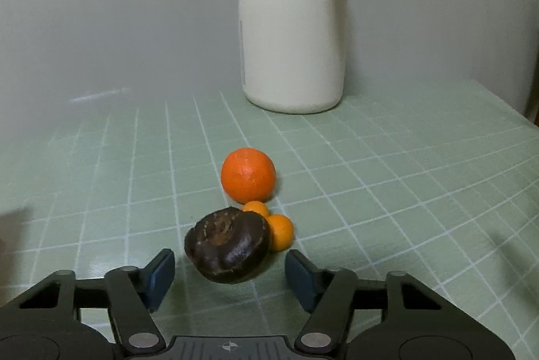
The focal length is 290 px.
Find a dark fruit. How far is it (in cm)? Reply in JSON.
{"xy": [226, 245], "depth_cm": 15.1}
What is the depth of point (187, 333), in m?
0.139
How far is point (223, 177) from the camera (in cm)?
20.7
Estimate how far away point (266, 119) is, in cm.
32.3
